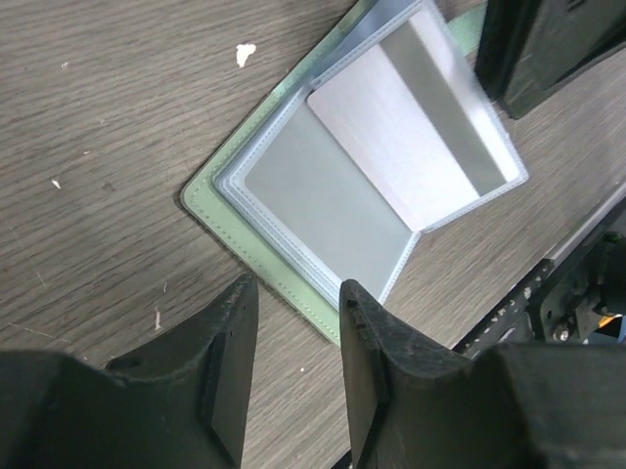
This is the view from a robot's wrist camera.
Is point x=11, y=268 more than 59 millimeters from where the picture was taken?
Yes.
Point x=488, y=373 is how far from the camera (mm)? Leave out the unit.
37
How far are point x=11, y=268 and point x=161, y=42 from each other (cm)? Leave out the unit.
8.8
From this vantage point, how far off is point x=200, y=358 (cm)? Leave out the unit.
7.6
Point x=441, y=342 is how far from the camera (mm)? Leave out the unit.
249
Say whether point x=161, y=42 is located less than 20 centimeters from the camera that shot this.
Yes.
